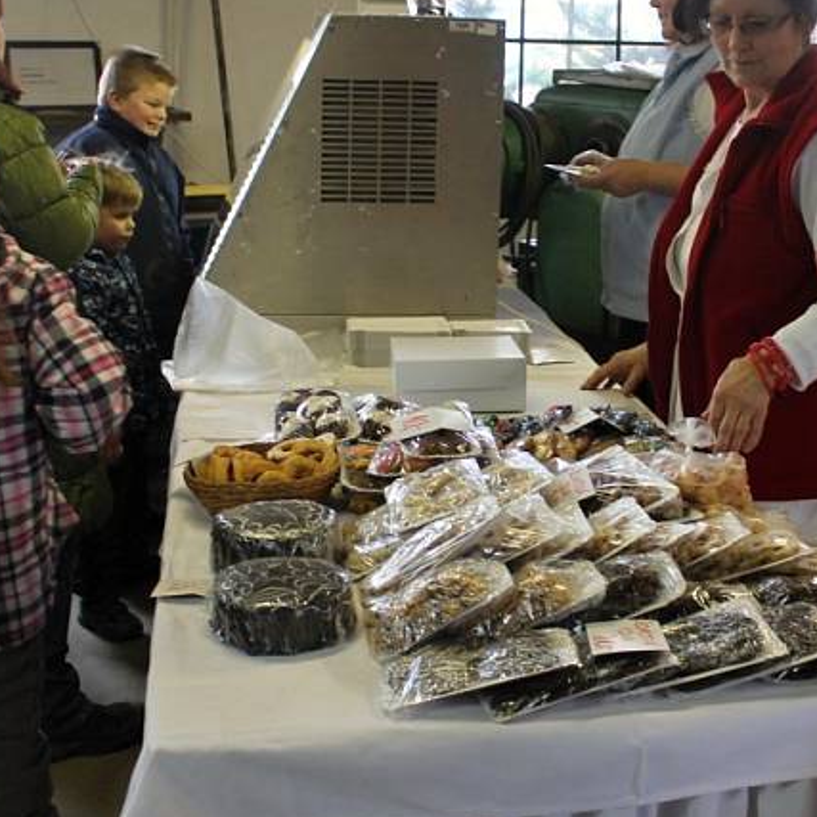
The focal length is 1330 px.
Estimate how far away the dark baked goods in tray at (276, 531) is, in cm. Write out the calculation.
Endpoints: (211, 539), (341, 528)
Real span: about 15.0 cm
Span in the image = sqrt((341 - 211)^2 + (539 - 528)^2) = 130 px
Distance from the camera = focal length * real span / span in the image = 1330 * 15.0 / 130 = 153.5 cm
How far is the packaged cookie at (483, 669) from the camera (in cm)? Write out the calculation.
Endpoints: (384, 685), (578, 645)
Real span: about 18.8 cm
Span in the image = sqrt((578 - 384)^2 + (685 - 645)^2) = 198 px
Distance from the camera = focal length * real span / span in the image = 1330 * 18.8 / 198 = 126.3 cm
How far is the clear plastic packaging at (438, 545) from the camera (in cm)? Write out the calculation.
Endpoints: (359, 583), (501, 509)
Real span: about 17.2 cm
Span in the image = sqrt((501 - 359)^2 + (583 - 509)^2) = 160 px
Distance from the camera = focal length * real span / span in the image = 1330 * 17.2 / 160 = 143.0 cm
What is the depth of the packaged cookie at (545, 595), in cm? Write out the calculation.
Endpoints: (472, 626), (605, 596)
Real span: about 13.6 cm
Span in the image = sqrt((605 - 472)^2 + (626 - 596)^2) = 136 px
Distance from the camera = focal length * real span / span in the image = 1330 * 13.6 / 136 = 133.0 cm
